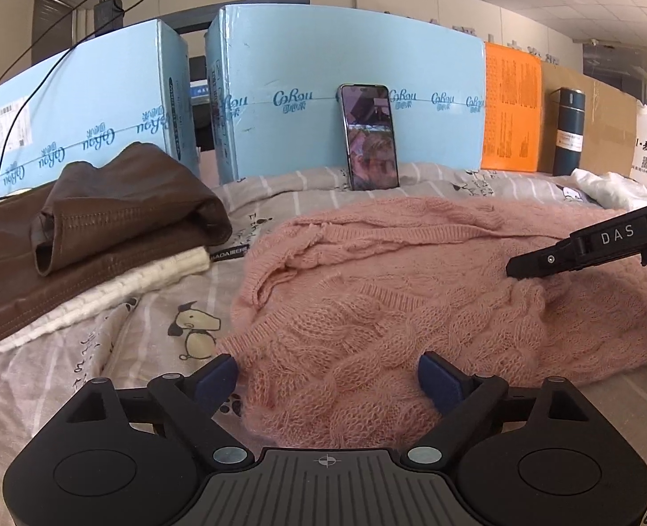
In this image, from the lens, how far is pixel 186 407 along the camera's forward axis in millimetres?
76

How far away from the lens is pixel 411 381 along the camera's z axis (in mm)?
139

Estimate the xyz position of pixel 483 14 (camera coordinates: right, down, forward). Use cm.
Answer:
(233.7, -373.8, 345.7)

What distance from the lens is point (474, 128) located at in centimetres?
54.5

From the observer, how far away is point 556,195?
1.457ft

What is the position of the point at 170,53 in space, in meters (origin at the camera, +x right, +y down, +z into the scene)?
(-0.209, -0.288, 0.352)

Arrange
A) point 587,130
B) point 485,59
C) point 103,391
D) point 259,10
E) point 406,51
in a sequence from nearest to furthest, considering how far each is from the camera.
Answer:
point 103,391, point 259,10, point 406,51, point 485,59, point 587,130

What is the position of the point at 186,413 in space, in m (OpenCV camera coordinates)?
(-0.035, 0.038, 0.073)

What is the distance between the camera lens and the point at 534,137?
24.39 inches

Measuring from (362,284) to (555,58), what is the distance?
6504 mm

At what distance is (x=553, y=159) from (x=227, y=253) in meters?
0.79

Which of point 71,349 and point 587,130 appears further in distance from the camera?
point 587,130

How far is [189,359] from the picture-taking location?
6.80 inches

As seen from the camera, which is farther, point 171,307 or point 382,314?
point 171,307

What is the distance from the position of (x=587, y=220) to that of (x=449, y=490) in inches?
17.31

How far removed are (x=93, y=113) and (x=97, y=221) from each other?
0.26m

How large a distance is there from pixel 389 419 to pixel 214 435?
8.0 cm

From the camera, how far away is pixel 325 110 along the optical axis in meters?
0.42

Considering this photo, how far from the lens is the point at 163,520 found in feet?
0.12

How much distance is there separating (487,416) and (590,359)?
0.13 m

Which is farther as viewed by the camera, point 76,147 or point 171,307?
point 76,147

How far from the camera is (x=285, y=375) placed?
0.469ft

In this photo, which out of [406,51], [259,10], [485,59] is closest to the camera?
[259,10]
